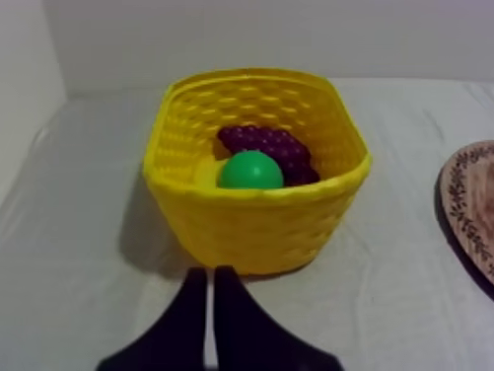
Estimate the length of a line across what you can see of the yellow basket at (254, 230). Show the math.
Actual span ≈ 17.6 cm
Edges: (148, 146), (355, 191)
Apparent span = √((355 - 148)² + (191 - 146)²) = 212 px
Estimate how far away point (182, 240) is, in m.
0.332
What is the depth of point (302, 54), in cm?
62.2
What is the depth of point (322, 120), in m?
0.396
